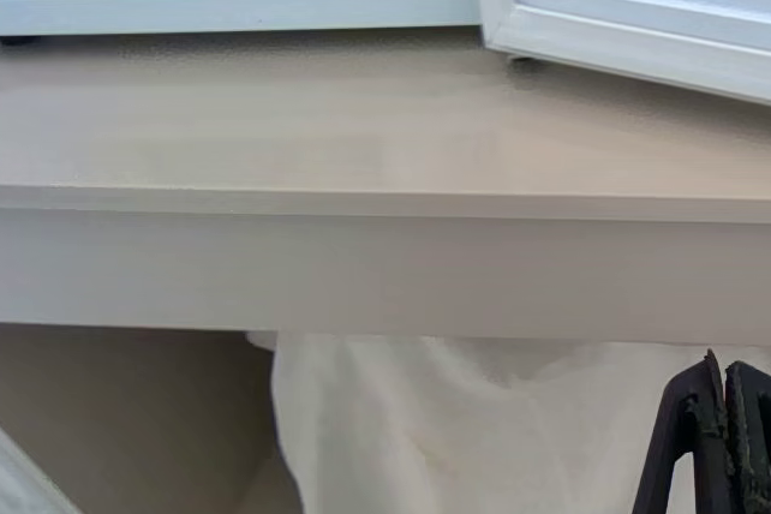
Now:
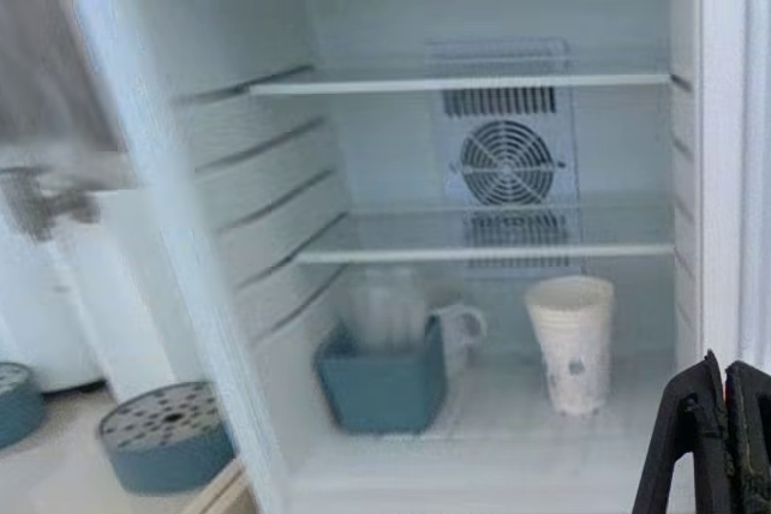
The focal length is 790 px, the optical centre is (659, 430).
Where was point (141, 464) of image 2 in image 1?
out of view
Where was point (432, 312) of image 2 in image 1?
out of view
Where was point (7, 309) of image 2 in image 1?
out of view
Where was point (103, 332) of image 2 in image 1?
out of view
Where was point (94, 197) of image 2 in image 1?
out of view
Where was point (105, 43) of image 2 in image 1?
out of view
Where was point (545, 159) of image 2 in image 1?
out of view
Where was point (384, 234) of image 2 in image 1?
out of view
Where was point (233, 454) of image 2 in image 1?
out of view
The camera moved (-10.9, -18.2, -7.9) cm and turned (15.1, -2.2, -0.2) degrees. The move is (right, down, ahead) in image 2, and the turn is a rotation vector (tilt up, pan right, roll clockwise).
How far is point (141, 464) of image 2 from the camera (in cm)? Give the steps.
In image 1: out of view, so can't triangulate
Estimated depth ≈ 68.0 cm
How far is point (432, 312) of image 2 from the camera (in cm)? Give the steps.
In image 1: out of view, so can't triangulate
Estimated depth ≈ 67.4 cm
